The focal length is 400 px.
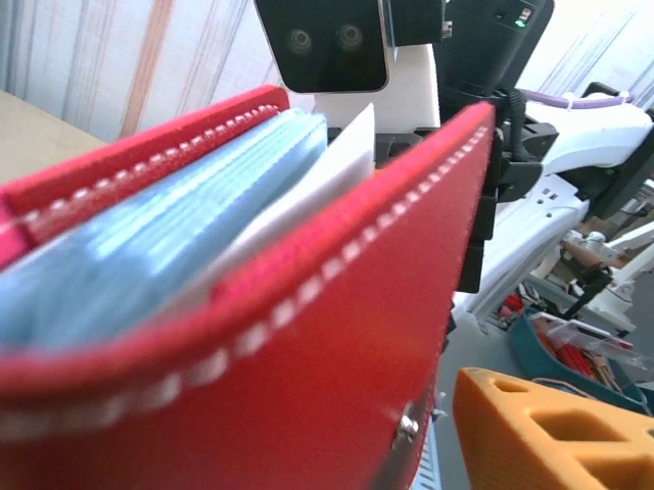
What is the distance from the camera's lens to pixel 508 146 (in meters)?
0.25

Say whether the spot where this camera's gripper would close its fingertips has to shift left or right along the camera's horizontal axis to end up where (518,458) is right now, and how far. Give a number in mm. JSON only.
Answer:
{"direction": "right", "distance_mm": 31}

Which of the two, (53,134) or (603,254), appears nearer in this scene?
(53,134)

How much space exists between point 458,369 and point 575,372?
213mm

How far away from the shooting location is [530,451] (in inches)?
2.38

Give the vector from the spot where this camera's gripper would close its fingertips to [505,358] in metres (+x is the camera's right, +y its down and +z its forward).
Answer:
(0.336, 0.181, 0.637)

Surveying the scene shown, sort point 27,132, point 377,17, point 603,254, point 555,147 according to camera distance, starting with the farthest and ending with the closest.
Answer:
point 603,254, point 27,132, point 555,147, point 377,17

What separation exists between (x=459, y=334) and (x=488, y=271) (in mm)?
321

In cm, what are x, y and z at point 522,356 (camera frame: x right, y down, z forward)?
(36.9, 21.1, 73.0)

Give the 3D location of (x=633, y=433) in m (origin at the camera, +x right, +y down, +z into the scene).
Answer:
(0.048, 0.030, 0.062)

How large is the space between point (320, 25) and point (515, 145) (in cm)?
16.8

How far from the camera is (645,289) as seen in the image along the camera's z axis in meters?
1.20

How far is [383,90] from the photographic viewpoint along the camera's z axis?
148 millimetres

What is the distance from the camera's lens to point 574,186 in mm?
429

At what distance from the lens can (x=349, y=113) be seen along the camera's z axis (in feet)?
0.51

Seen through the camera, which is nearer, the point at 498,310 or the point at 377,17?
the point at 377,17

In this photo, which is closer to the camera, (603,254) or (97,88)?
(97,88)

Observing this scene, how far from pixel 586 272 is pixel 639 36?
1.601 feet

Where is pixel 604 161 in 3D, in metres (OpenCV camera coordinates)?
(0.274, -0.079, 0.384)

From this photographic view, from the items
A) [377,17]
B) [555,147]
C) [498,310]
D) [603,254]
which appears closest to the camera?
[377,17]

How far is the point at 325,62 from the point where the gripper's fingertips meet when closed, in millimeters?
110

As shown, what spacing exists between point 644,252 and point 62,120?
1.47 m

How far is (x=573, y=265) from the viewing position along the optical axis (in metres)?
1.23

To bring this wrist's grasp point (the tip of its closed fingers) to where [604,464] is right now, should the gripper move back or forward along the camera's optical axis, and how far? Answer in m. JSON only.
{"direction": "back", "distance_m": 0.036}

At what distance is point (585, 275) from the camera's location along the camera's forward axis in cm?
88.6

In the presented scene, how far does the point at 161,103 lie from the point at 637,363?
38.78 inches

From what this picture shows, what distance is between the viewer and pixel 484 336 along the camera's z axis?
2.514 feet
